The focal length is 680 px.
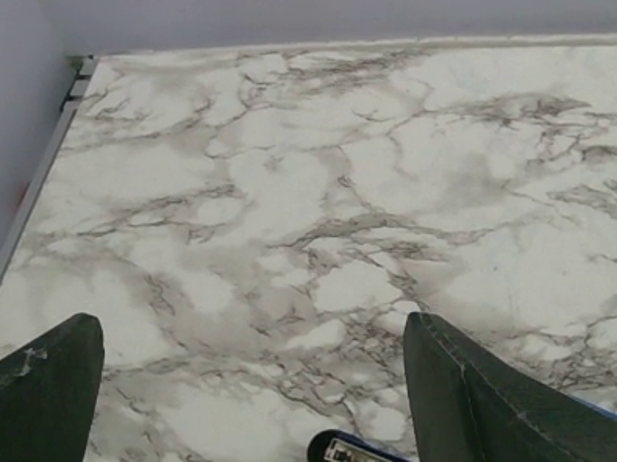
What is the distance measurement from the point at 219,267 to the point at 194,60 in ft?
0.787

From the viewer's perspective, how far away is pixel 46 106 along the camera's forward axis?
63.8 cm

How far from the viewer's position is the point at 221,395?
426 mm

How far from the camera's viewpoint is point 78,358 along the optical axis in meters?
0.126

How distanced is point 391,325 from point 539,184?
6.22 inches

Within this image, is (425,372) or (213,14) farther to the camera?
(213,14)

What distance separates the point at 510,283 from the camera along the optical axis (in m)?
0.450

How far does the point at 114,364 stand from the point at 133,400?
3.1cm

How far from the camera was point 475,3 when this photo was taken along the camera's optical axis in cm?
58.3

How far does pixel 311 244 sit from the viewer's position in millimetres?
489

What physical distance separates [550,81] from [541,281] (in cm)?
19.5

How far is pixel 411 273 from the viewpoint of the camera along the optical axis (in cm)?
46.3

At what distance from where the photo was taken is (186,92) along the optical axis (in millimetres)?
603

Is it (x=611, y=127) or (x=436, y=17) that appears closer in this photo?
(x=611, y=127)

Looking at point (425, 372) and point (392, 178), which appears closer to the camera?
point (425, 372)

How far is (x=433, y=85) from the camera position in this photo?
573mm

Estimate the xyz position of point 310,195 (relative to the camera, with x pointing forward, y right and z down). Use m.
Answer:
(0.516, 0.001, -0.027)

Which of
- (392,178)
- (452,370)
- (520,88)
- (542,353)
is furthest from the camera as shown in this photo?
(520,88)

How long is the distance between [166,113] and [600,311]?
1.249 feet

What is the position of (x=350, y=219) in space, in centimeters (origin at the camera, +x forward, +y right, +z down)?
(49.8, 3.0, -0.8)

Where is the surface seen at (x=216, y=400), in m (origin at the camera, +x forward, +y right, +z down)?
(0.424, -0.058, 0.107)

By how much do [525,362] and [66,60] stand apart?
1.709 feet

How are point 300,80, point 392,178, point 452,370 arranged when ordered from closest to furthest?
point 452,370, point 392,178, point 300,80
